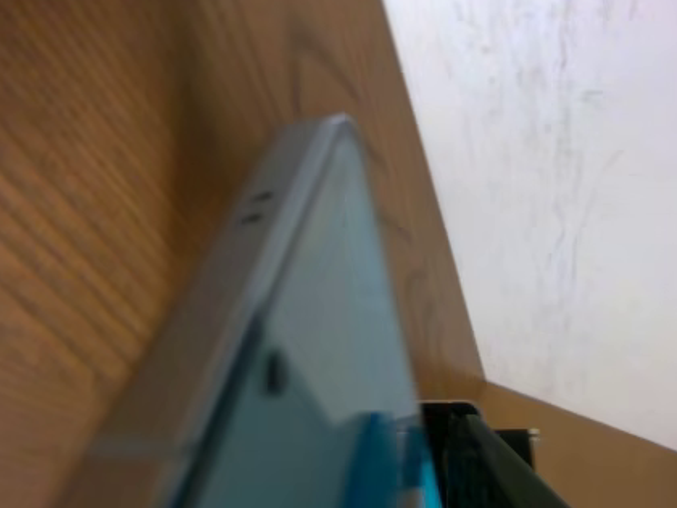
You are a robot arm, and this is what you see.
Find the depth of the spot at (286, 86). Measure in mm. 352
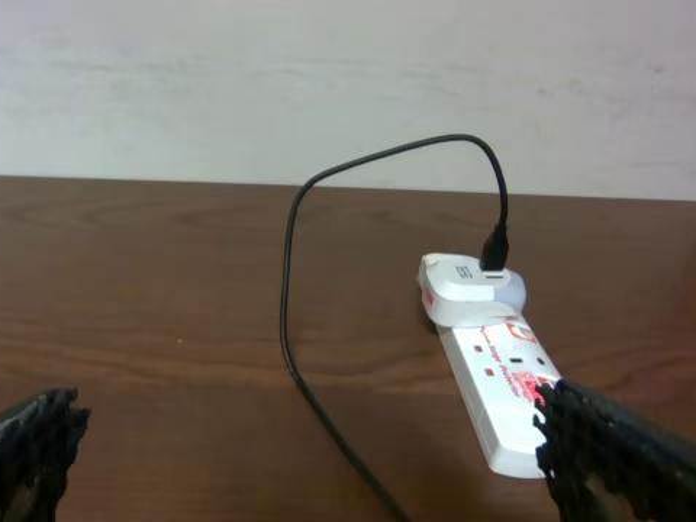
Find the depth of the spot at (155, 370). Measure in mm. 317
